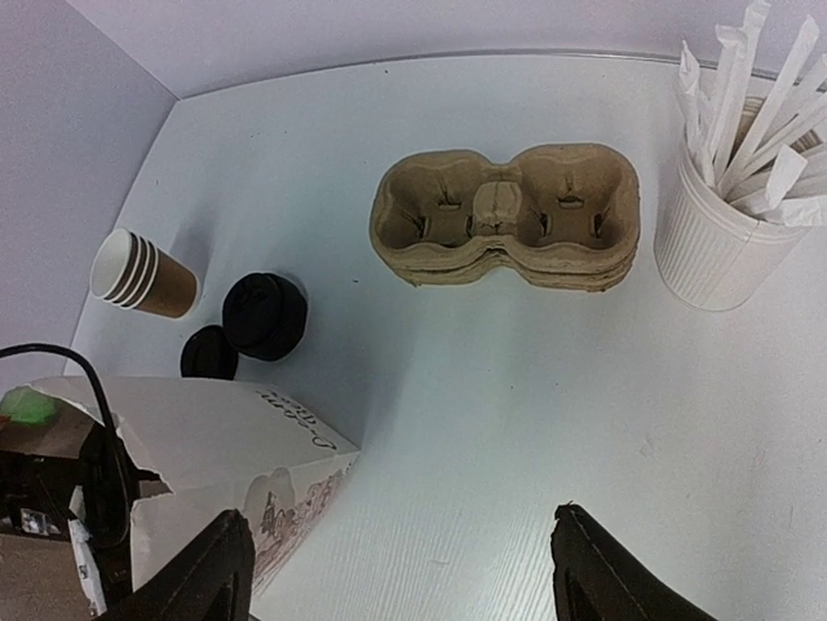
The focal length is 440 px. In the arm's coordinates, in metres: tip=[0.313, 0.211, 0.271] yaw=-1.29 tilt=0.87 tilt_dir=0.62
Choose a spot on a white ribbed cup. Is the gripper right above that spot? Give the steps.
White ribbed cup: at (716, 252)
Where the gripper would land: (527, 479)
Offset right in the picture ~ 0.152 m
Offset up in the picture ~ 0.130 m
Picture right, in the arm's axes = (cos(yaw), sin(yaw)) = (cos(-1.29), sin(-1.29)) = (0.277, -0.961)
Picture up, in the arm's axes = (-sin(yaw), cos(yaw)) = (0.961, 0.277)
Move = offset right * picture right + offset up * picture up = 0.152 * (0.277, -0.961) + 0.130 * (0.961, 0.277) = (0.167, -0.110) m
Target = tip + move = (0.313, 0.211) + (0.167, -0.110) = (0.480, 0.101) m
Distance to move = sqrt(0.167**2 + (-0.110)**2) = 0.200 m
Lined up (within 0.02 m)? 0.200 >= 0.02, so no
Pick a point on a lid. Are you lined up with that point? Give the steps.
Lid: at (208, 356)
Where the gripper would land: (527, 479)
Offset right in the picture ~ -0.340 m
Offset up in the picture ~ 0.132 m
Picture right, in the arm's axes = (cos(yaw), sin(yaw)) = (cos(-1.29), sin(-1.29)) = (0.277, -0.961)
Picture up, in the arm's axes = (-sin(yaw), cos(yaw)) = (0.961, 0.277)
Move = offset right * picture right + offset up * picture up = -0.340 * (0.277, -0.961) + 0.132 * (0.961, 0.277) = (0.033, 0.363) m
Target = tip + move = (0.313, 0.211) + (0.033, 0.363) = (0.346, 0.574) m
Distance to move = sqrt(0.033**2 + 0.363**2) = 0.364 m
Lined up (within 0.02 m)? 0.364 >= 0.02, so no
